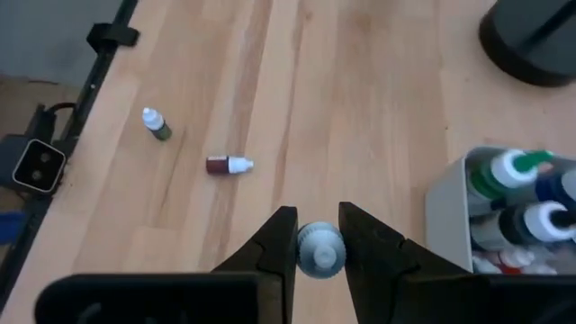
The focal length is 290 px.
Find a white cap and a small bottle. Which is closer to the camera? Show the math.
White cap: pixel (320, 242), depth ~ 8.8 cm
Small bottle: pixel (155, 122), depth ~ 29.0 cm
Depths: 8.8 < 29.0
Closer to the camera: white cap
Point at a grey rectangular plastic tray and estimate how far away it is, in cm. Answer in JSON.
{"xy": [446, 203], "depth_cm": 26.3}
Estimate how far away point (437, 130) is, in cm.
34.9
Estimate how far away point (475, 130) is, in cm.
35.2
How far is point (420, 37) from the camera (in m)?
0.400
